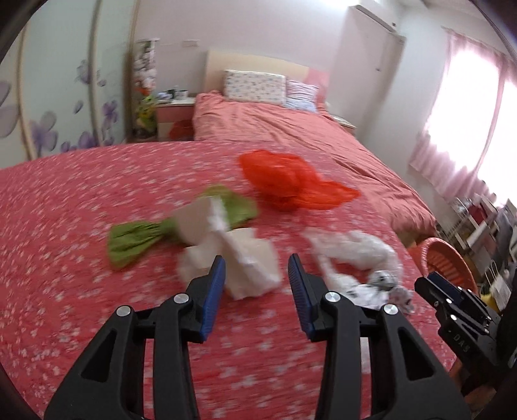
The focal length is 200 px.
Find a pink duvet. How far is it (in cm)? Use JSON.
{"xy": [219, 118], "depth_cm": 136.9}
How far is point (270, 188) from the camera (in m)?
0.286
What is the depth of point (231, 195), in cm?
28.7
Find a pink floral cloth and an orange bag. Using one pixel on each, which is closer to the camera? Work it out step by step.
Pink floral cloth: at (257, 363), depth ~ 14.6 cm
Orange bag: at (284, 178), depth ~ 28.1 cm
Depths: 14.6 < 28.1
Answer: pink floral cloth
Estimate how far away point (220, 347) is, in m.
0.152
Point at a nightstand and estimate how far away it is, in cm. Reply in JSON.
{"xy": [173, 114], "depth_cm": 173.7}
